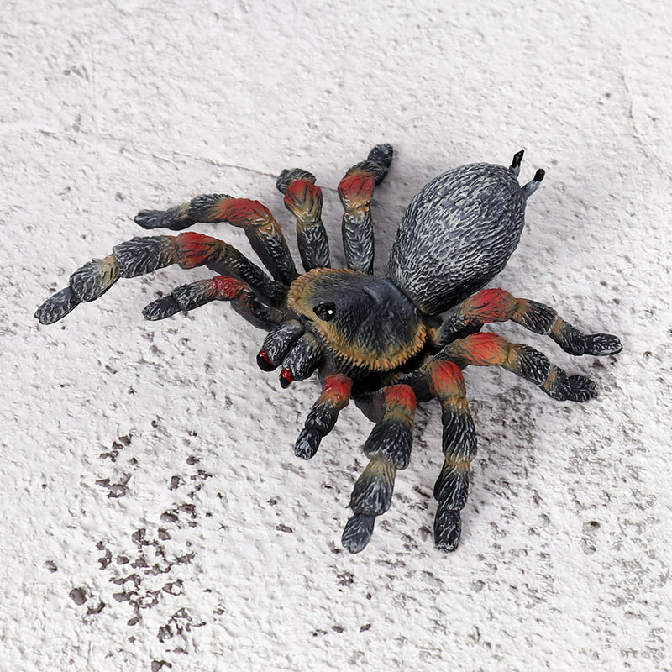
The plastic spider figurine seen at <367, 312> has a depth from the camera of 0.236 meters.
The camera's distance to pixel <31, 448> comes out to 0.241 meters.
The z-distance from the camera to pixel <6, 191> is 0.271 meters.
